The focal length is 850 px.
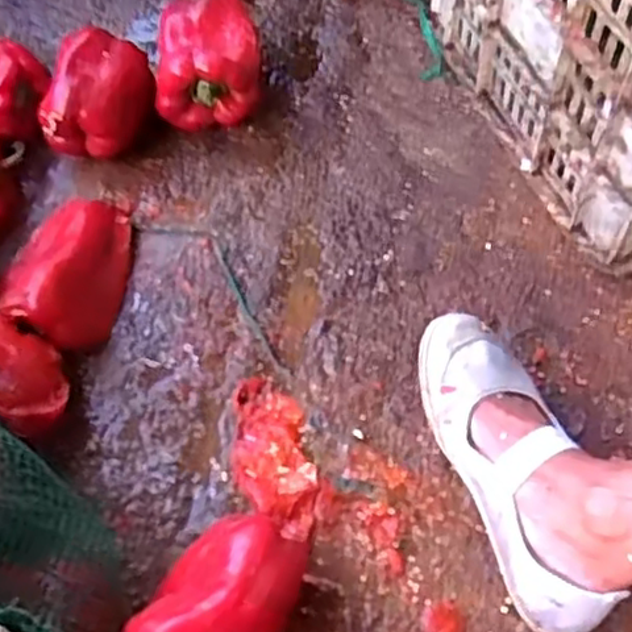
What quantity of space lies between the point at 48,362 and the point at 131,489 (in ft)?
0.37

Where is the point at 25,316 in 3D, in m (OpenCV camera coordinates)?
(-0.216, 0.000, 0.656)

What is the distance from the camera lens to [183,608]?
1.734 ft

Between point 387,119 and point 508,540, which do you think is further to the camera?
point 387,119

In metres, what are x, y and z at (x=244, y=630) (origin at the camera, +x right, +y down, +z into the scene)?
(-0.043, 0.191, 0.526)

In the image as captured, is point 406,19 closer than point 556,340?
No

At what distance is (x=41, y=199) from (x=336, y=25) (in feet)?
1.07

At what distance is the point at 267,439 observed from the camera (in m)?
0.65

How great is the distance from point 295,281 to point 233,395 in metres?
0.11

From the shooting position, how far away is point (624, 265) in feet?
2.28

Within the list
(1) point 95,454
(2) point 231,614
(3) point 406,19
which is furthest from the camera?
(3) point 406,19

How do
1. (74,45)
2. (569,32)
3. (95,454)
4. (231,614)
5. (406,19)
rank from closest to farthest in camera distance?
(231,614) → (569,32) → (95,454) → (74,45) → (406,19)

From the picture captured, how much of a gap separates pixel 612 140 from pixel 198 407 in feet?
1.22

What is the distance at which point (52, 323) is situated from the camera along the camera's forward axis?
0.66 meters

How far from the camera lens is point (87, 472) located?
25.62 inches

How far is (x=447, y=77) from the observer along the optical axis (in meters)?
0.80

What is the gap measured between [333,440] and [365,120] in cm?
31.2

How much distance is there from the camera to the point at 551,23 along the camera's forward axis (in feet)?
2.00

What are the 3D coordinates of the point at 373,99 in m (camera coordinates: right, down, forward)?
(0.055, -0.205, 0.801)

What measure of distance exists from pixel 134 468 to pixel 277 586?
0.17 m

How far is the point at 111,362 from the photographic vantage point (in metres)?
0.70

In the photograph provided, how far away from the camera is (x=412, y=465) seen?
2.096 feet
